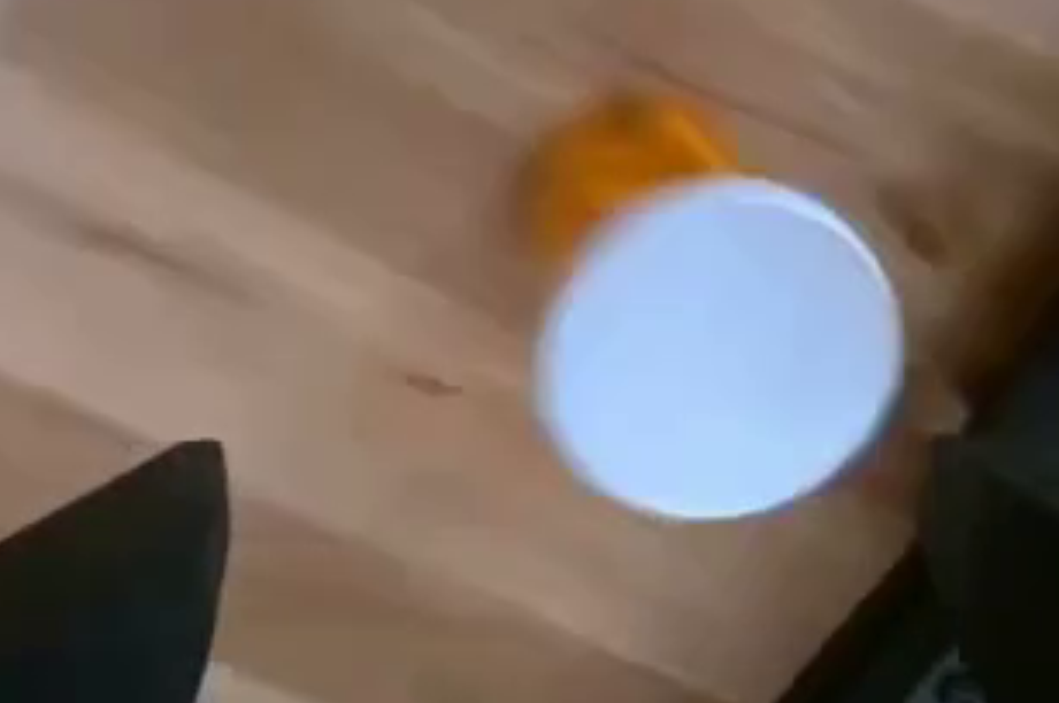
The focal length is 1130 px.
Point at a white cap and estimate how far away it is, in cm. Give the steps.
Position in the image: (719, 339)
Edge pixels: (644, 508), (802, 194)
Apparent size = √((802 - 644)² + (508 - 194)²) = 352 px
True size ≈ 4.7 cm
Depth = focal length · true size / apparent size = 1130 · 4.7 / 352 = 15.1 cm
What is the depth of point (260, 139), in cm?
19.1
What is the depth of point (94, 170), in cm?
19.2
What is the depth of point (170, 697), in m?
0.090
